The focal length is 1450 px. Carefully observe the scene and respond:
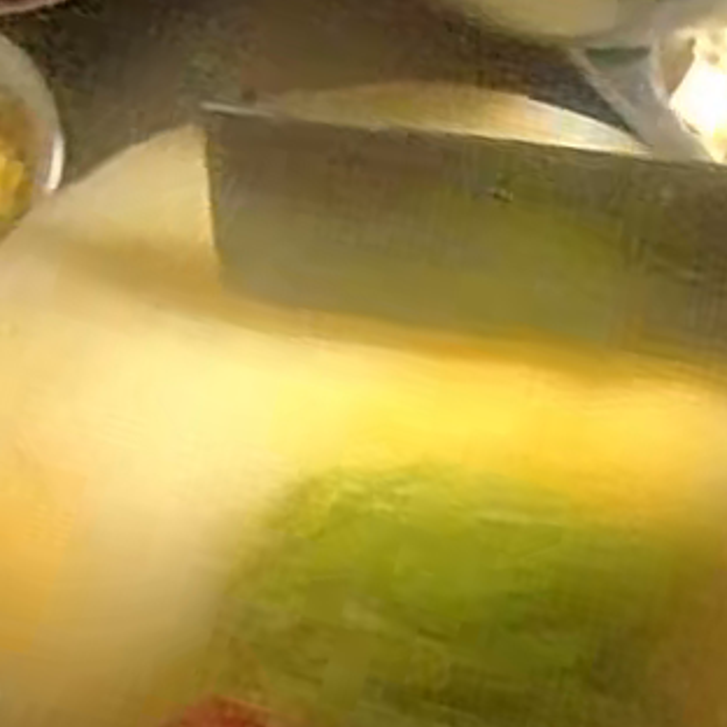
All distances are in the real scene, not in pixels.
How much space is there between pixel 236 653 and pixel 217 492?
2.63 inches

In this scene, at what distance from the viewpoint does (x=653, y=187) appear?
466 millimetres

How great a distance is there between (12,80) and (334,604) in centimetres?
28.5

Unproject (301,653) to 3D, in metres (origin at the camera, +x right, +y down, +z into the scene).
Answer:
(-0.020, 0.097, 0.493)

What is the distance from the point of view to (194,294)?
566mm

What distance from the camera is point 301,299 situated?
1.719 feet

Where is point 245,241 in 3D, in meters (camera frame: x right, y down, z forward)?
(-0.040, -0.042, 0.506)

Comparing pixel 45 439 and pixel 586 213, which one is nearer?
pixel 586 213

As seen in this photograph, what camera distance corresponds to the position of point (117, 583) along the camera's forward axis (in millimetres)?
543

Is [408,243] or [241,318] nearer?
[408,243]

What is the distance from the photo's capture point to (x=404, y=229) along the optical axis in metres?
0.496

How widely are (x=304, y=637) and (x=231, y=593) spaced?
0.048m

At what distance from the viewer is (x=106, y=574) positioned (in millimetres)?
543

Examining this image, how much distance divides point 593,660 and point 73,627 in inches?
7.38

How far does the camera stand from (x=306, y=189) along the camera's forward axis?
0.490 metres

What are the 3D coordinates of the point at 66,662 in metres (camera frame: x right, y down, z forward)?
(-0.105, 0.106, 0.533)

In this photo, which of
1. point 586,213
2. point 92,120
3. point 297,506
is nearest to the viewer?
point 586,213

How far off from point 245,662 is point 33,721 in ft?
0.262

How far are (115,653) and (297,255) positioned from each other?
0.520ft

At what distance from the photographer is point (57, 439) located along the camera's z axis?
21.85 inches

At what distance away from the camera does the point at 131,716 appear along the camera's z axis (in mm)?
528

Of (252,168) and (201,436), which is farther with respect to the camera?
(201,436)

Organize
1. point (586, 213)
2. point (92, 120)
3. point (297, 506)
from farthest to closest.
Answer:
point (92, 120)
point (297, 506)
point (586, 213)
